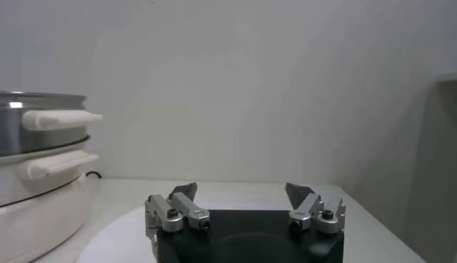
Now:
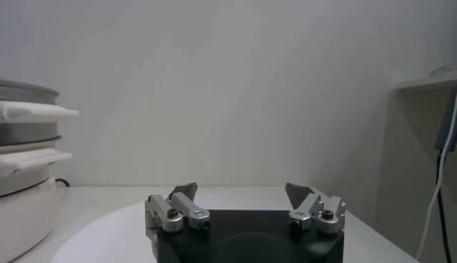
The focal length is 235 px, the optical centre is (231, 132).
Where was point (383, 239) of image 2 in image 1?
[408, 251]
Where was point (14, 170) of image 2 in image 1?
[47, 173]
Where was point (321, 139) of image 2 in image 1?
[347, 136]
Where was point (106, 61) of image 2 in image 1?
[130, 59]
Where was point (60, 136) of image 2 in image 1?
[89, 136]
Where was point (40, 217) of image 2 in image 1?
[73, 212]
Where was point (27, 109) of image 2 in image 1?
[56, 118]
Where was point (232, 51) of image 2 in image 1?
[253, 45]
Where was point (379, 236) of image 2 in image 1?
[403, 247]
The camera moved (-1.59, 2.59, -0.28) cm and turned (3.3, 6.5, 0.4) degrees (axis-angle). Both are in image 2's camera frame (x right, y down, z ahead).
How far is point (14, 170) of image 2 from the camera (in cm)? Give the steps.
In image 1: (47, 173)
Lens distortion: small
Corrected for the turn = (47, 173) rotated by (-3.3, -6.5, -0.4) degrees = (-3, 194)
Disparity in y = 194 - 170 = 24 px
Pixels from centre = 194 - 132 = 62 px
Depth = (focal length × move down - pixels from centre × move ahead) / disparity = (235 × 2.59 - 62 × (-0.28)) / 24 = (608.65 - (-17.36)) / 24 = 626.01 / 24 = 26.1 cm
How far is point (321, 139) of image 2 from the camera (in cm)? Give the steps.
In image 1: (347, 136)
Lens distortion: small
Corrected for the turn = (347, 136) rotated by (-3.3, -6.5, -0.4) degrees = (316, 148)
Disparity in y = 148 - 139 = 9 px, too small to triangulate
Depth by eye ≈ 63.8 cm
